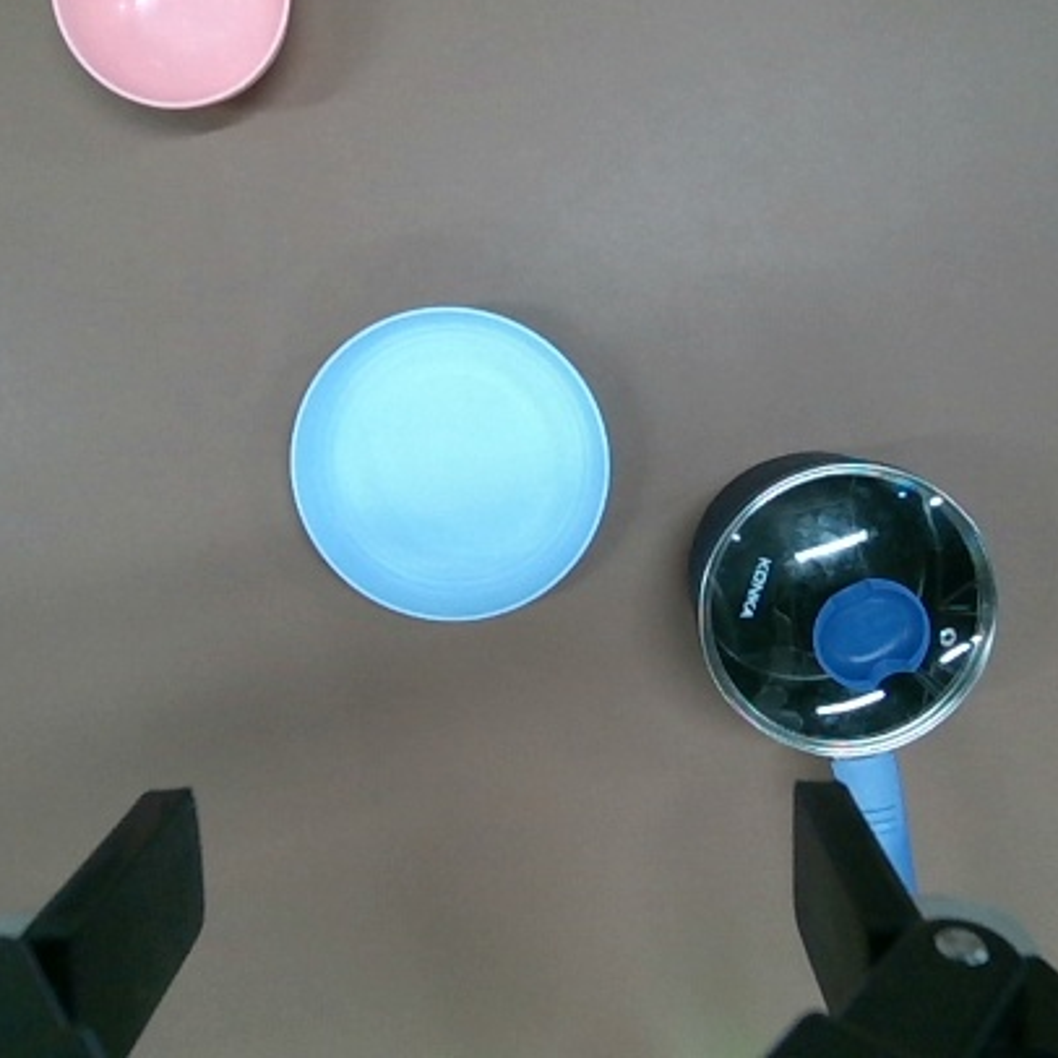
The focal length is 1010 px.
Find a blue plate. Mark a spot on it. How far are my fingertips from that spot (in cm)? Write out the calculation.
Where the fingertips would meet: at (497, 803), depth ≈ 16.4 cm
Blue plate: at (449, 446), depth ≈ 64.6 cm
Ahead = object depth − fingertip depth = 64.6 − 16.4 = 48.2 cm
Right of the fingertips ≈ -6.3 cm
Down from the fingertips ≈ -5.3 cm
Distance = √(ahead² + right² + down²) = √(48.2² + (-6.3)² + (-5.3)²) = 48.9 cm
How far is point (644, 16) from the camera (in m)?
0.622
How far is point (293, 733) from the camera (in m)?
0.671
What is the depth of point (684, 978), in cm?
68.9
